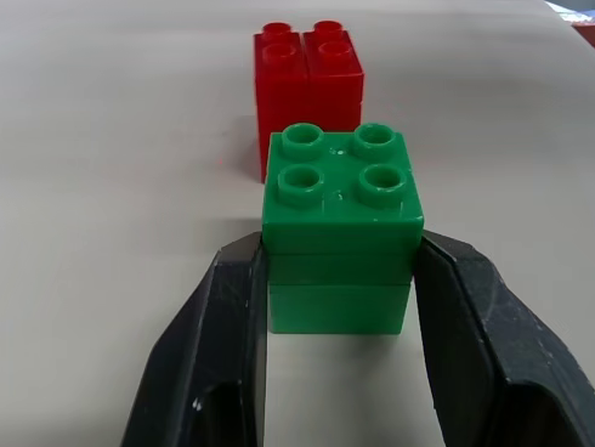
What's the z-distance of the spot at <238, 324> from the camera? Measure in meters. Answer in JSON.
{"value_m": 0.072}

At which pixel can you see the green cube, and how far away, in meters? Answer in JSON.
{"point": [340, 215], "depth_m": 0.094}

Where along the depth axis is the spot at <141, 399>, counting from the camera? Measure in meters. Answer in JSON.
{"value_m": 0.065}

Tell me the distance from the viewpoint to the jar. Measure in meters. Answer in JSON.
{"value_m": null}

